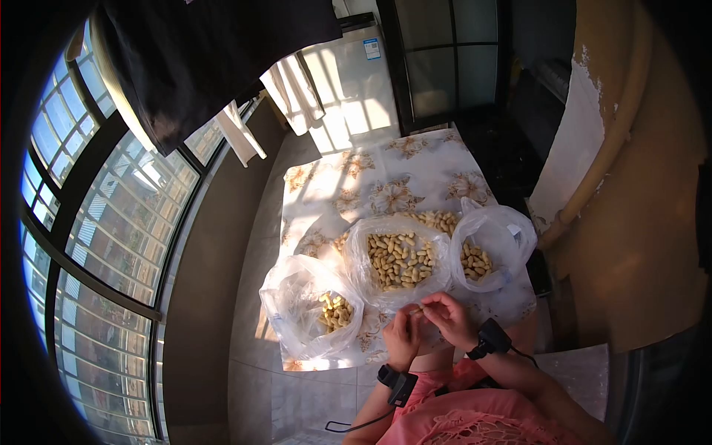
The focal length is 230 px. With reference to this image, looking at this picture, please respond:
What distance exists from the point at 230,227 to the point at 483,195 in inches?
48.90

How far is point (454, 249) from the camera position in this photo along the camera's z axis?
41.6 centimetres

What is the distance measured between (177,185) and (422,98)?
1887 mm

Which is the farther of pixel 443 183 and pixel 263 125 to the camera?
pixel 263 125

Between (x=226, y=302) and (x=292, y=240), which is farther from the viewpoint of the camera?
(x=226, y=302)

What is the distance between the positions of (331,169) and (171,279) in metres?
0.946

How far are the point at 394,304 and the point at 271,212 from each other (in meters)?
1.236

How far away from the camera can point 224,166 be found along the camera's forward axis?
1.165 metres

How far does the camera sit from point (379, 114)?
1.169m

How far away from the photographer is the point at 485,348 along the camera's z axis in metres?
0.314

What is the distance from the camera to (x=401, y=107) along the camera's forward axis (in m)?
1.201

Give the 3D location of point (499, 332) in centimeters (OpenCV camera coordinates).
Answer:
(22.8, 20.0, 31.2)

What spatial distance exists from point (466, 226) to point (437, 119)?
3.868 feet

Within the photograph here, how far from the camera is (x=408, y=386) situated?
11.91 inches

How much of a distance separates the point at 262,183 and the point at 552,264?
70.62 inches

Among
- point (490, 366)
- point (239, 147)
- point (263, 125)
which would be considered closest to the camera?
point (490, 366)

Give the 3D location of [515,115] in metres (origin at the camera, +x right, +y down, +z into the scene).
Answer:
(1.126, -0.784, 1.346)

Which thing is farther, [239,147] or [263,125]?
[263,125]

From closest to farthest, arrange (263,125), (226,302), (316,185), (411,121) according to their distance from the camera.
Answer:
(316,185) → (226,302) → (411,121) → (263,125)

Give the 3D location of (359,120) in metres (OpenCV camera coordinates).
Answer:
(-0.050, -0.550, 1.204)

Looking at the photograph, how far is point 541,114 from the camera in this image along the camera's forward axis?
169.9 centimetres

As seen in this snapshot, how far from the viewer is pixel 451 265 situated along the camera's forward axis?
1.381ft

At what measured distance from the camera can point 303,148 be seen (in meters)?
1.660
